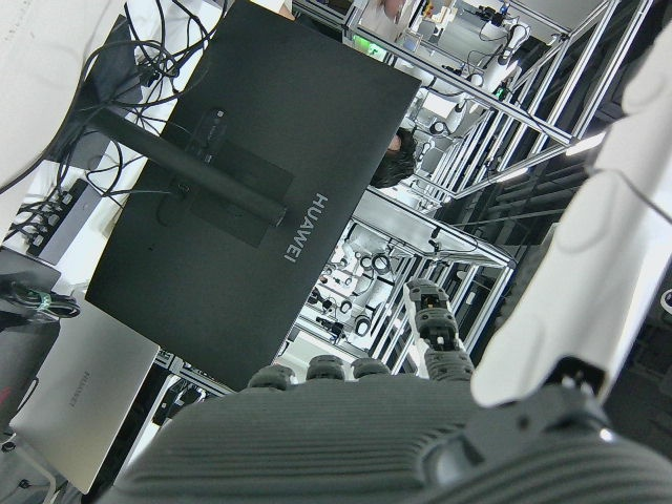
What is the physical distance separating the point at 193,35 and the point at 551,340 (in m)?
0.945

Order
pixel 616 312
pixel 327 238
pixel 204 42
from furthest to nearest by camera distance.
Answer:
pixel 204 42 → pixel 327 238 → pixel 616 312

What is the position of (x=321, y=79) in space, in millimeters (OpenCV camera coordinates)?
(-23, -256, 707)

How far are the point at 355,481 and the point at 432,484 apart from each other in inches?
0.46

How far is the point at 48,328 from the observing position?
0.803 m

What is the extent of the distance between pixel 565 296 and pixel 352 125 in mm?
654

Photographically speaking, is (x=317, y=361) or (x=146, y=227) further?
(x=146, y=227)

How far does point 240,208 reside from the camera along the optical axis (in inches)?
27.95

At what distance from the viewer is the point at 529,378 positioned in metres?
0.075

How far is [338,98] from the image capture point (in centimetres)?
70.3

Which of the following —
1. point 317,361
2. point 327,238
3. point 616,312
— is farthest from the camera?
point 327,238

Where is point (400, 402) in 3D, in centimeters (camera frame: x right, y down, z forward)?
(1.2, 2.9, 9.5)

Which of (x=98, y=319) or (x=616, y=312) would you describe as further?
(x=98, y=319)

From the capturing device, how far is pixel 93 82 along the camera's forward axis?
63.0 centimetres

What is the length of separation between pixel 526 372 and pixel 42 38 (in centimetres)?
54.5

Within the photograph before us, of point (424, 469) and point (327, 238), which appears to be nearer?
point (424, 469)

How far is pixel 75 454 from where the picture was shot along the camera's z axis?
2.982ft

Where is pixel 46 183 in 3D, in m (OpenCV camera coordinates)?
(-0.422, -0.105, 0.705)

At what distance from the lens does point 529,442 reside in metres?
0.068

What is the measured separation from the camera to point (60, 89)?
519 mm

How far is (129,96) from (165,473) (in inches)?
28.95

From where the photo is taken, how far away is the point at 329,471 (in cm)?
7.7

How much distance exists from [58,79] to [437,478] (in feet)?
1.894
